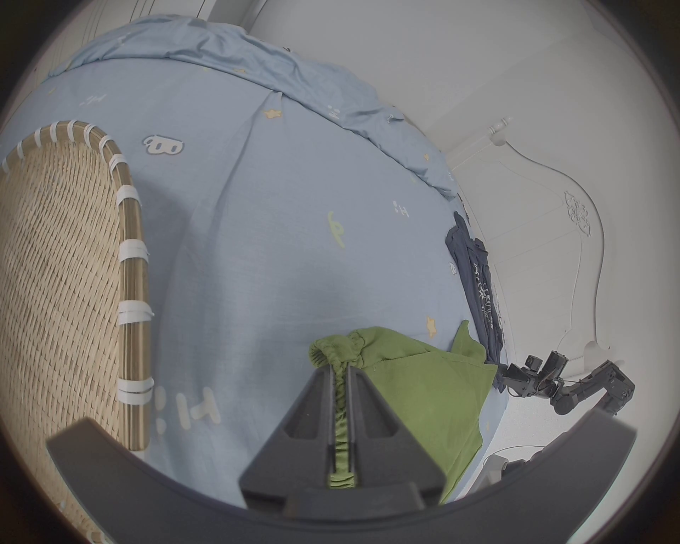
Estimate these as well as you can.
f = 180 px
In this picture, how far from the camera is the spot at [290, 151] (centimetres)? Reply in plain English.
From where the picture was taken, the spot at [290, 151] is about 23.3 centimetres away.
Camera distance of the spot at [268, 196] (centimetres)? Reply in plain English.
The distance between the lens and the spot at [268, 196] is 18.7 centimetres.
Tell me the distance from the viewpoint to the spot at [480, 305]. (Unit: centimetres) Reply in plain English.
From the viewpoint of this photo, the spot at [480, 305] is 49.2 centimetres away.
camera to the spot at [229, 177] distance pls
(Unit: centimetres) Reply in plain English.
From where the picture was taken, the spot at [229, 177] is about 16.5 centimetres away.
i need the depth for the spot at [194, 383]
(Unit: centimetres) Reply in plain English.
The estimated depth of the spot at [194, 383] from the camera is 9.4 centimetres.
